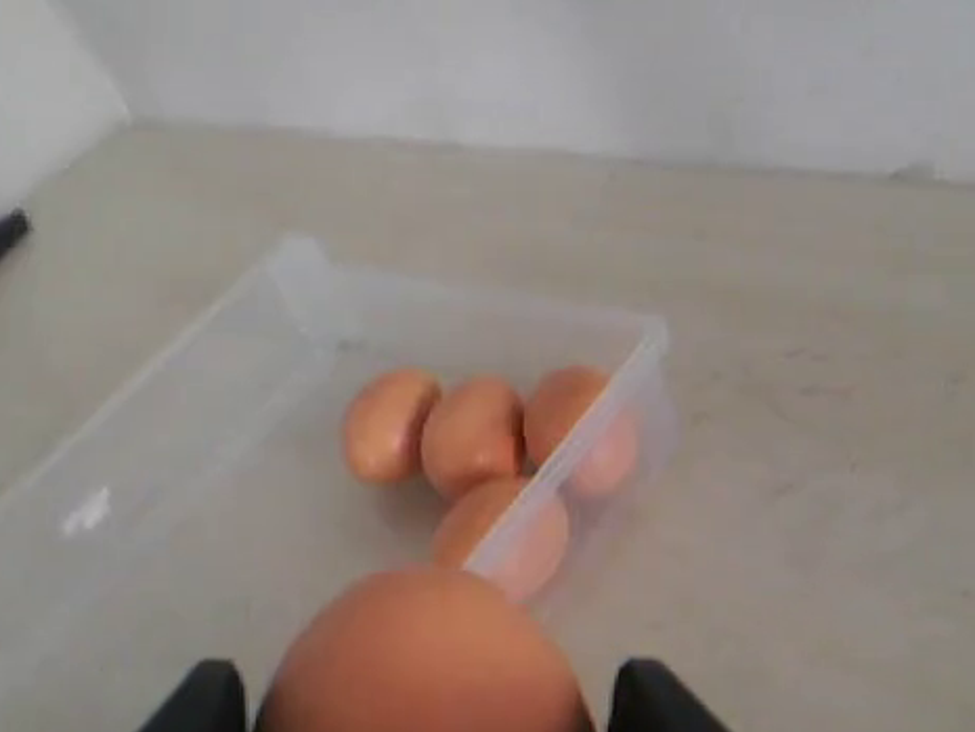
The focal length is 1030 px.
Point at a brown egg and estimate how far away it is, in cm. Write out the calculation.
Pixel: (472, 431)
Edge pixels: (422, 453), (520, 417)
Apparent span = sqrt((520 - 422)^2 + (453 - 417)^2) = 104 px
Real span ≈ 4.1 cm
Depth = focal length * real span / apparent span = 1030 * 4.1 / 104 = 40.6 cm
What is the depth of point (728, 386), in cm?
42.4
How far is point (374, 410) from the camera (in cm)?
43.1
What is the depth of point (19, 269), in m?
0.87
